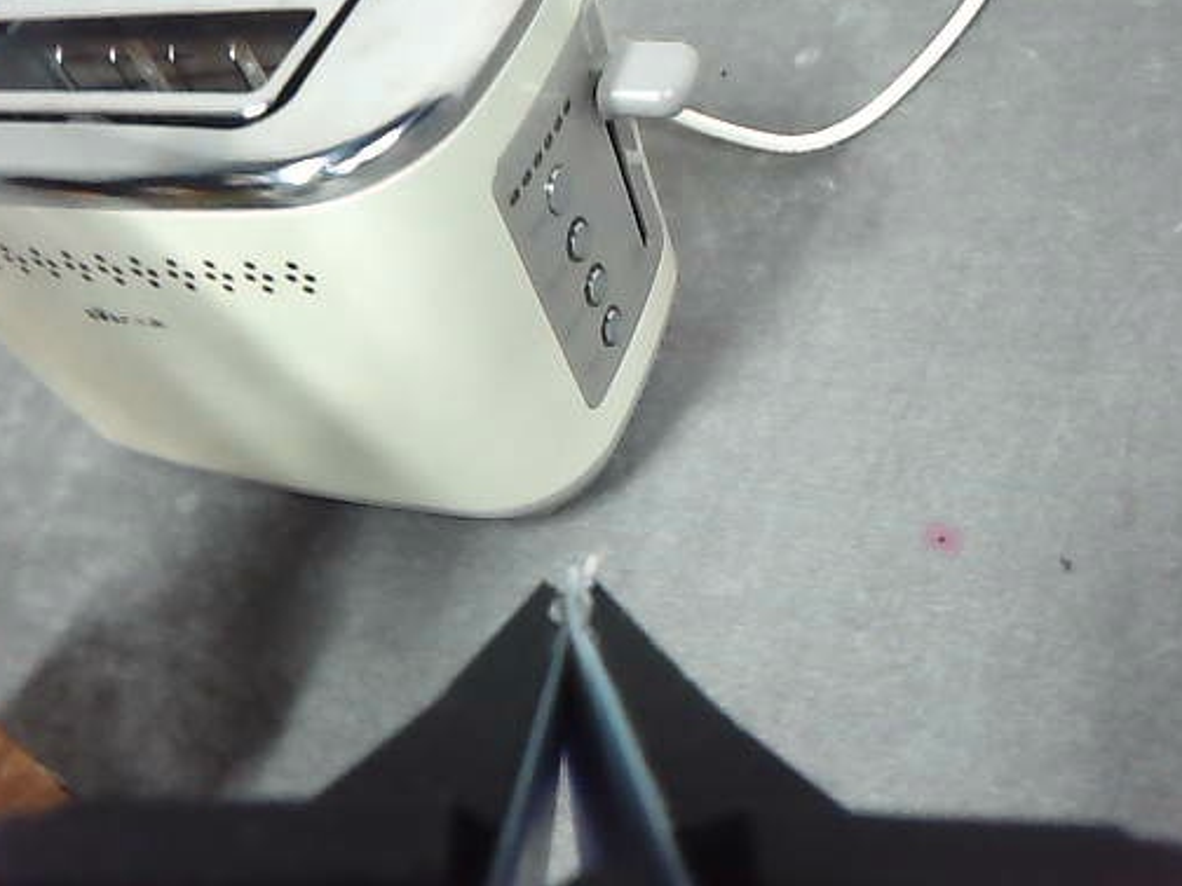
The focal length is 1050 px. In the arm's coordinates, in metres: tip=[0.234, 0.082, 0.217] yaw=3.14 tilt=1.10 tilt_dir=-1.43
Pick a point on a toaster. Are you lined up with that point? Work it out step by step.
Toaster: pixel (289, 310)
Going straight down, the gripper lands: below the image
Gap right in the image: about -0.103 m
Gap up in the image: about 0.143 m
Image right, in the arm's axes = (cos(yaw), sin(yaw)) = (cos(3.14), sin(3.14)) = (-1.000, 0.002)
Image up, in the arm's axes = (-sin(yaw), cos(yaw)) = (-0.002, -1.000)
Move = gap right * image right + gap up * image up = -0.103 * (-1.000, 0.002) + 0.143 * (-0.002, -1.000) = (0.103, -0.143) m
New position = tip + move = (0.234, 0.082) + (0.103, -0.143) = (0.337, -0.061) m
Length of the move = sqrt(0.103^2 + (-0.143)^2) = 0.176 m
Lined up (within 0.02 m)? 0.176 >= 0.02, so no
